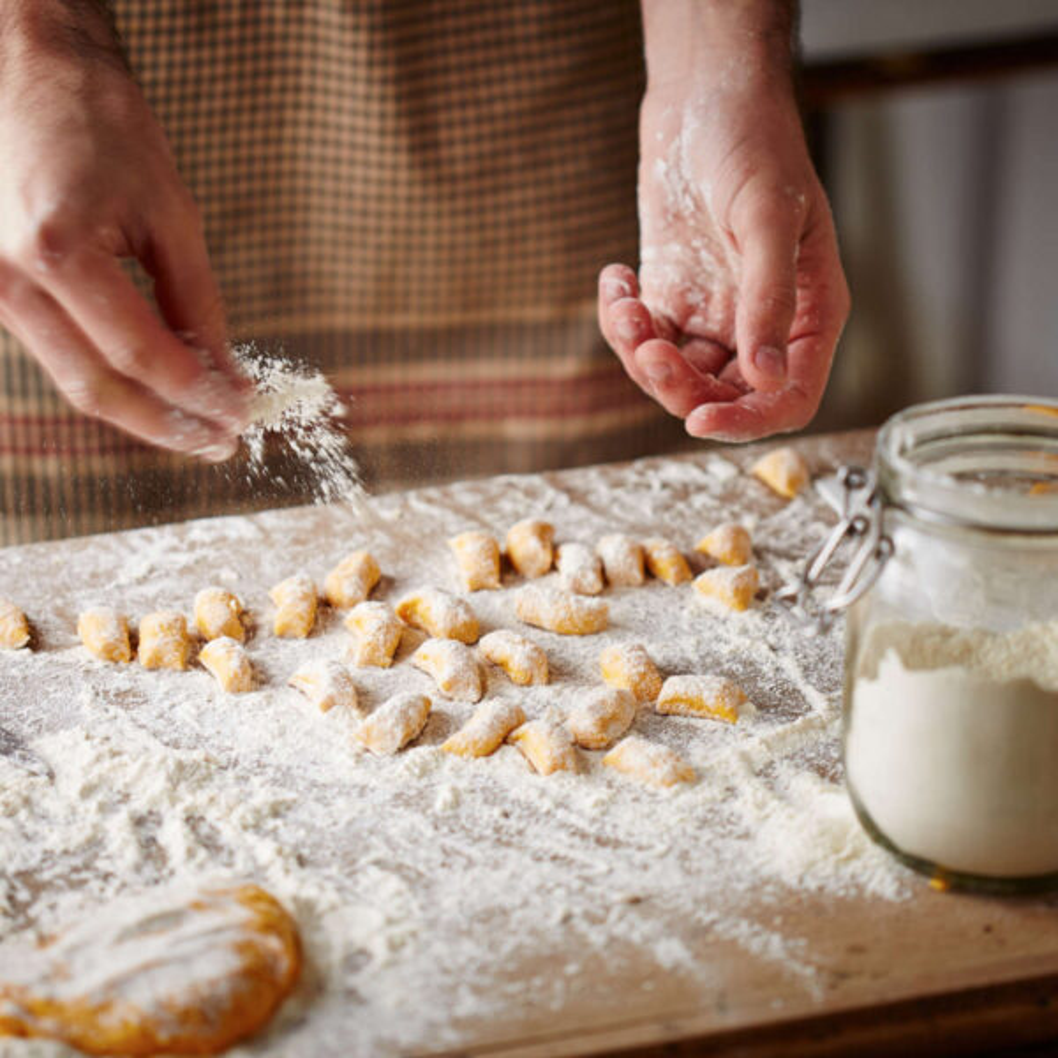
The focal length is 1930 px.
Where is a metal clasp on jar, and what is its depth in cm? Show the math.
Position in the image: (861, 559)
Endpoints: (810, 625), (873, 473)
Apparent size = √((873 - 810)² + (625 - 473)²) = 165 px
Actual size ≈ 5.0 cm
Distance = focal length × actual size / apparent size = 1930 × 5.0 / 165 = 58.5 cm
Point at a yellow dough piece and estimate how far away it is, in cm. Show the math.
Position in the image: (704, 699)
Endpoints: (660, 693), (752, 706)
Apparent size = √((752 - 660)² + (706 - 693)²) = 93 px
Actual size ≈ 3.2 cm
Distance = focal length × actual size / apparent size = 1930 × 3.2 / 93 = 66.4 cm
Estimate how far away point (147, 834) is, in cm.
61.9
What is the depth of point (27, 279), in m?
0.609
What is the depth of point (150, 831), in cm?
62.0
